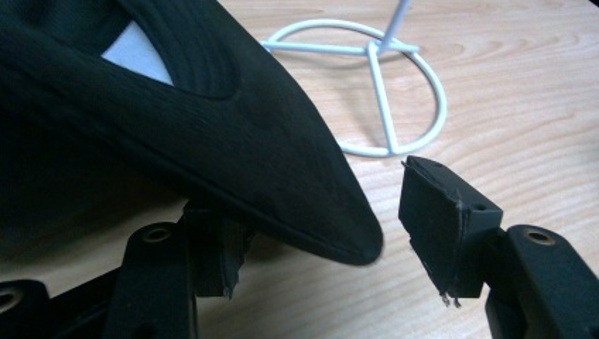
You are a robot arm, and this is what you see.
Query: Based on this photo, what's the distance between the surface at (54,221) and the surface at (293,58)? Roughly is fine. Tell me briefly.
Result: About 7 in apart.
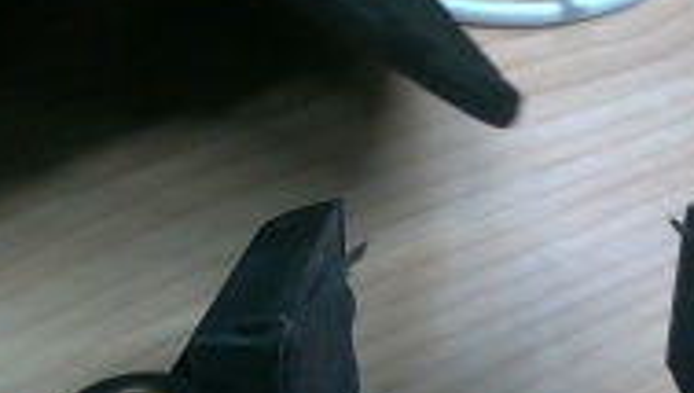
Query: Based on this photo, what's the distance between the surface at (409,277) and the surface at (86,347)? Roughly is fine. Tell me briefly.
Result: About 2 in apart.
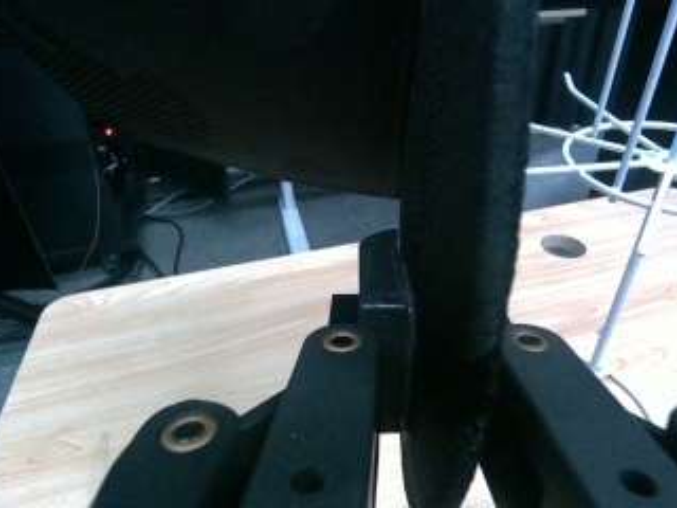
Query: Based on this photo, what's the distance between the surface at (13,123) and the surface at (551,242)? Roughly is fine. Tell me briefly.
Result: About 54 in apart.
